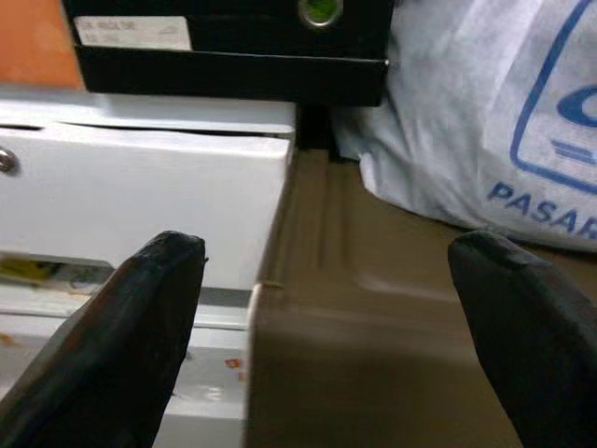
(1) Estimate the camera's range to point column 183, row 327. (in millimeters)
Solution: 86 millimeters or so.
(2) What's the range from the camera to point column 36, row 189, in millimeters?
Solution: Its depth is about 312 millimeters.
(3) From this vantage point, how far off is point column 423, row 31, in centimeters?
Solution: The camera is 23.2 centimeters from point column 423, row 31.
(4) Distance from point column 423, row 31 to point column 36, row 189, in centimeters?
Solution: approx 31.6 centimeters
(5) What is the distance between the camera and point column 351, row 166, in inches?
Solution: Somewhere near 12.8 inches.
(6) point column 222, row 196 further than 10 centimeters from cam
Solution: yes
